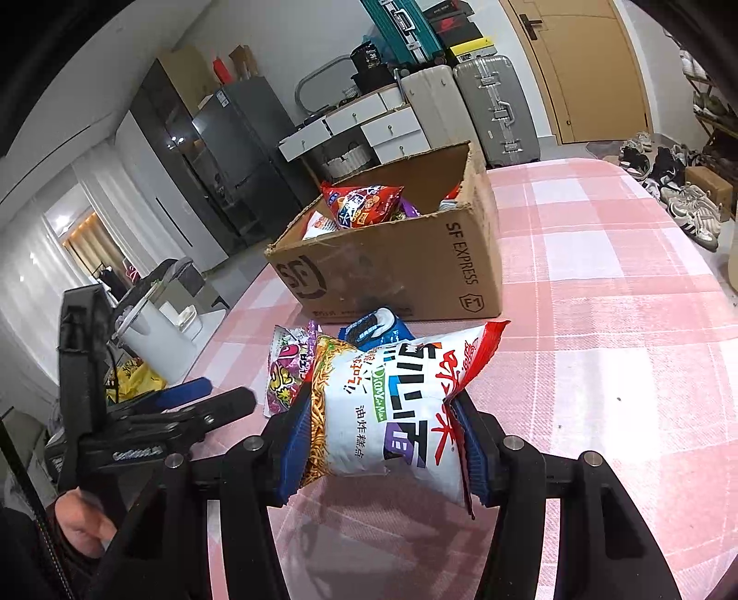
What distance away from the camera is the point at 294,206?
2.362 metres

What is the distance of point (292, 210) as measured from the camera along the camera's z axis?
2403mm

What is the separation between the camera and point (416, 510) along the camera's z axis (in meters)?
0.165

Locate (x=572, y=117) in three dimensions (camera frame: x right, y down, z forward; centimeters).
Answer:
(161.0, -170.5, 154.1)

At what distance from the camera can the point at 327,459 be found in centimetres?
11.2

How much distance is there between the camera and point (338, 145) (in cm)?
217.3

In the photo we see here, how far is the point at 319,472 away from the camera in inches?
4.48

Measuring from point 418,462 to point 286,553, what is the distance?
187 millimetres

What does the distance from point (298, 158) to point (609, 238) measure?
2.530 metres

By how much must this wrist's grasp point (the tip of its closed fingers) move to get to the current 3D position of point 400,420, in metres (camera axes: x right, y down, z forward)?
(0.005, 0.002, -0.027)

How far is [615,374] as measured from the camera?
160 mm

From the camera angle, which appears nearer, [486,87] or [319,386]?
[319,386]

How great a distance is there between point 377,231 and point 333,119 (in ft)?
6.993

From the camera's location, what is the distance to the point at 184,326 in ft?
2.964

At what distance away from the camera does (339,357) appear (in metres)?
0.131

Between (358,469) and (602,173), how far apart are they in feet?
1.854

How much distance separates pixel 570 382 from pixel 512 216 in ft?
0.891

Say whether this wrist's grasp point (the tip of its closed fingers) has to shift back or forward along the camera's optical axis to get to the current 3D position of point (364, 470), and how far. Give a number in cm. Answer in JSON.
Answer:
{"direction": "back", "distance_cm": 2.0}

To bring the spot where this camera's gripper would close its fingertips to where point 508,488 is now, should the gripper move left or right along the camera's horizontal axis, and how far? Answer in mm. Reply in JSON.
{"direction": "right", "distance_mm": 33}

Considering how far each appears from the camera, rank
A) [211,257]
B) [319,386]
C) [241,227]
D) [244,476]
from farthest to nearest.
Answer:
[211,257] → [241,227] → [319,386] → [244,476]

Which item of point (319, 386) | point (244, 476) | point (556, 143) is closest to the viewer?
point (244, 476)

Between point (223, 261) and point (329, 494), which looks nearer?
point (329, 494)

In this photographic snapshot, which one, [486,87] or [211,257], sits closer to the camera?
[486,87]

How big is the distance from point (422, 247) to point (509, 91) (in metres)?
1.951

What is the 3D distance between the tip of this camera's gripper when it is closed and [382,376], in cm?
2.1

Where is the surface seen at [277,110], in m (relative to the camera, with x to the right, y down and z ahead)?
(-0.988, -1.957, 2.007)

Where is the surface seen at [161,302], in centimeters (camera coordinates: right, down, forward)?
(-121.8, -8.6, 121.3)
